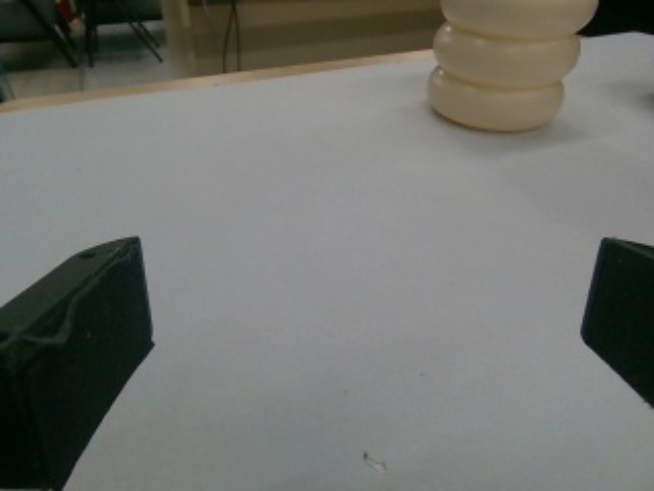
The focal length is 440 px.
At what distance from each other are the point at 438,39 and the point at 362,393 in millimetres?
282

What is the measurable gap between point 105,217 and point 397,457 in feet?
0.615

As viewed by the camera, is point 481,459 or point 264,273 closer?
point 481,459

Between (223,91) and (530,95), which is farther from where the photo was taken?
(223,91)

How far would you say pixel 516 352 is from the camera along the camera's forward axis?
0.167 metres

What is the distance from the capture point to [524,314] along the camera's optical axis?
183 mm

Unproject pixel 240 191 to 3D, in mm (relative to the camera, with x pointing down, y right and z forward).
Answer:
(-32, -51, 257)

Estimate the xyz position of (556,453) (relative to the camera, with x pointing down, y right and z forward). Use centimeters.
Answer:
(6.3, 7.0, 13.6)

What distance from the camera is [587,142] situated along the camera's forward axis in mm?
323

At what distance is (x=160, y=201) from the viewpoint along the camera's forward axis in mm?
245

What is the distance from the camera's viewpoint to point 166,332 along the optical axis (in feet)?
0.556

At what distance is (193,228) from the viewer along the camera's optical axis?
226 millimetres

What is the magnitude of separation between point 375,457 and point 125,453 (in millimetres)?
75

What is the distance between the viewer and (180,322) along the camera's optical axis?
0.174 meters

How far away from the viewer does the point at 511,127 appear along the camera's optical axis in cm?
32.7

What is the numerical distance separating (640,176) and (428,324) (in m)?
0.205

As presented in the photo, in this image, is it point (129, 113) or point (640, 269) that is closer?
point (640, 269)

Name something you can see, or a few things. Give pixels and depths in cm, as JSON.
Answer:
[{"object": "cup", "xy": [507, 62], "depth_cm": 29.9}]
